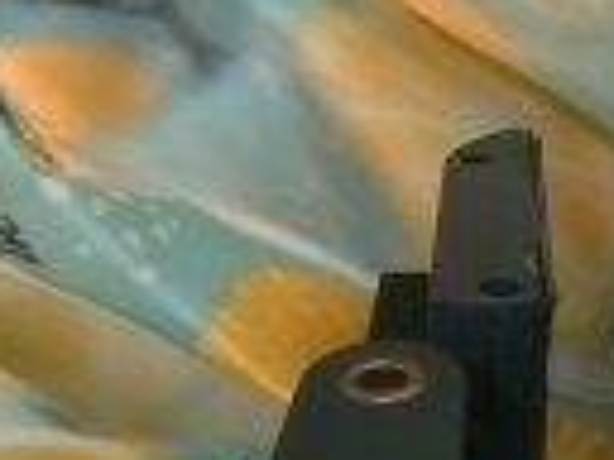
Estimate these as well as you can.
Question: Does the camera see the spot at (592, 74) from a shorter distance than the spot at (462, 347)? Answer yes or no.
Answer: No

Question: In terms of distance from the camera, does the spot at (347, 318) exceed the spot at (64, 107)? Answer yes or no.
Answer: No

Question: Say how far the spot at (587, 323) is from the spot at (592, 74). Give it in centimetres.
Answer: 3.3 cm

